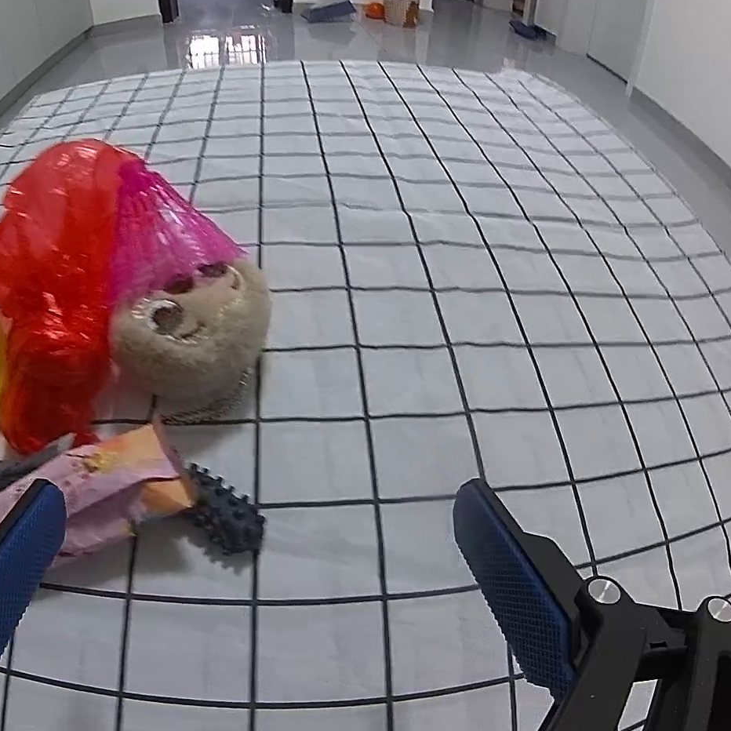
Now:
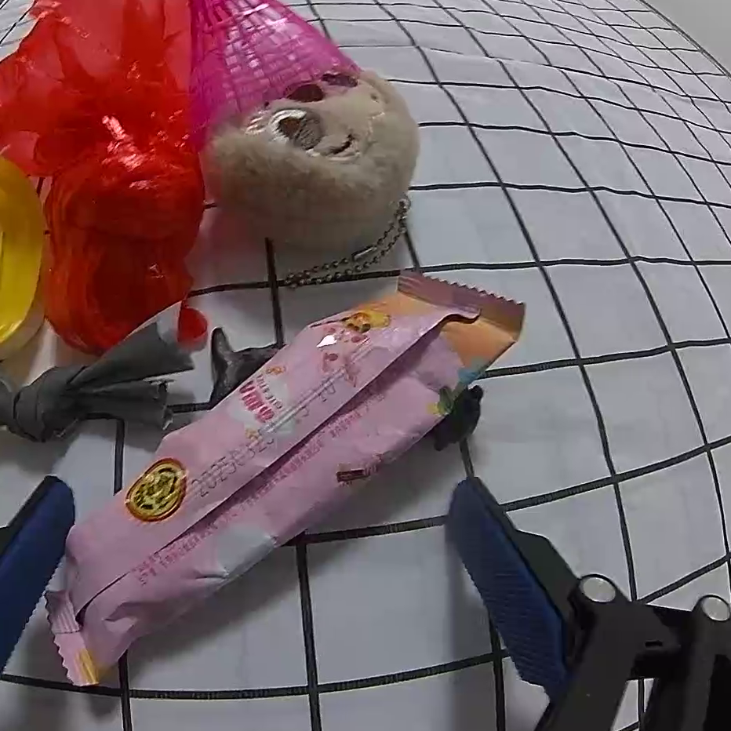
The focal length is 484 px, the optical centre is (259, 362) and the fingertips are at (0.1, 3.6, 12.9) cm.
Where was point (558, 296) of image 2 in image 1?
[373, 447]
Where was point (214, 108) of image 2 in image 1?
[120, 290]
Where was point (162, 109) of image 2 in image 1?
[88, 285]
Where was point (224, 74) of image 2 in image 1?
[130, 264]
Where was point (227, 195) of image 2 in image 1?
[117, 359]
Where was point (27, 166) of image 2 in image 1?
[0, 309]
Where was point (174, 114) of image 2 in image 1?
[97, 289]
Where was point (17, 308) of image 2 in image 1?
out of view
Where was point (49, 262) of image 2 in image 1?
[5, 386]
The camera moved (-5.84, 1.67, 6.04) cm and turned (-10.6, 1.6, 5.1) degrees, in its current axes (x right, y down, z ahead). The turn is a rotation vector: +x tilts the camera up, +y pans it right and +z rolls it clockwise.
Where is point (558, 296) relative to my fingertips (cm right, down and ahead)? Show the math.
In image 1: (373, 447)
Lens distortion: too large to triangulate
Depth by eye ≈ 14.2 cm
Right of the camera ≈ 10.2 cm
Down from the camera ≈ -2.2 cm
Offset = (right, down, depth) − fingertips = (10.2, -2.2, 14.2) − (0.1, 3.6, 12.9) = (10.1, -5.8, 1.3) cm
Would closing now pinch that exact spot? no
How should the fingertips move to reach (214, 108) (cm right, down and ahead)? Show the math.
In image 1: (120, 290)
Lens distortion: large, but it has little effect on this depth
Corrected for the turn = (120, 290) rotated by (10.6, -1.6, -5.1) degrees = (88, 208)
Parallax in x = 88 − 214 = -126 px
Pixels from centre = 88 − 259 = -171 px
Depth = (focal length × move right − pixels from centre × move ahead) / parallax = (484 × (-5.84) − (-171) × 6.04) / (-126) = (-2826.56 − (-1032.84)) / (-126) = -1793.72 / (-126) = 14.2 cm
Right of the camera ≈ -1.5 cm
Down from the camera ≈ -8.3 cm
Offset = (right, down, depth) − fingertips = (-1.5, -8.3, 14.2) − (0.1, 3.6, 12.9) = (-1.6, -11.9, 1.3) cm
Would closing now pinch that exact spot? no
